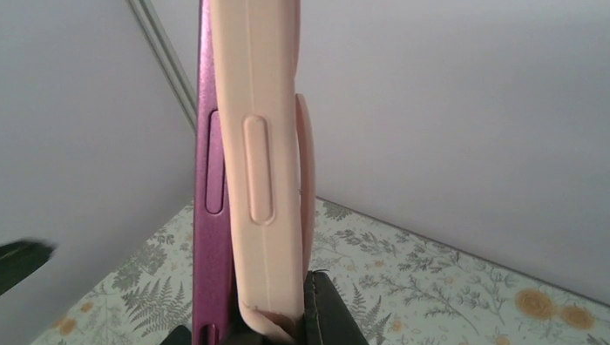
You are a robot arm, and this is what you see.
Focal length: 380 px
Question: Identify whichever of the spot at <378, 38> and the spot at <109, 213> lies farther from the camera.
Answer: the spot at <109, 213>

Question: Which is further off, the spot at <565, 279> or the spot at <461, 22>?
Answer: the spot at <565, 279>

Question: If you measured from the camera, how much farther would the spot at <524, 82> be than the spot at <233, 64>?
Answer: 29.2 centimetres

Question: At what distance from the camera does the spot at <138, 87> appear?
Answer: 68.3 centimetres

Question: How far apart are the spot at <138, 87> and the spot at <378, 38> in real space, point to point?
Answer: 48.3 centimetres

